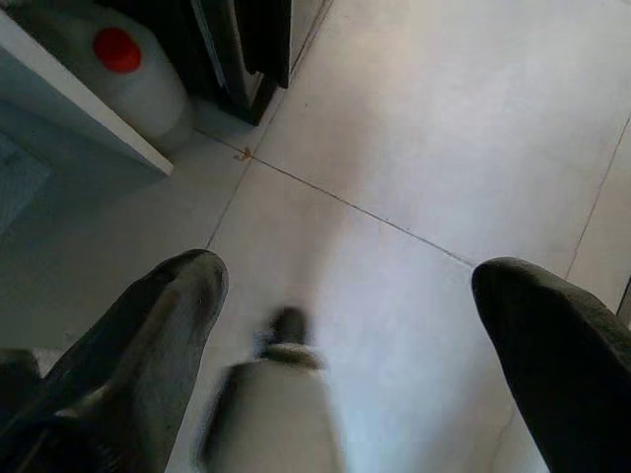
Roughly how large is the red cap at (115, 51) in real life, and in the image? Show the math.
Actual size ≈ 4.3 cm
Endpoints: (101, 64), (132, 38)
Apparent size = √((132 - 101)² + (64 - 38)²) = 40 px
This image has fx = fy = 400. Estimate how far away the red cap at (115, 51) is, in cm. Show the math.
Distance = focal length · actual size / apparent size = 400 · 4.3 / 40 = 43.0 cm
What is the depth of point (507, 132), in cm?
67.2
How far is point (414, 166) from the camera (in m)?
0.658
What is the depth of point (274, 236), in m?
0.638
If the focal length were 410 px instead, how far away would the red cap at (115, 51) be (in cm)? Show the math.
Distance = focal length · actual size / apparent size = 410 · 4.3 / 40 = 44.1 cm
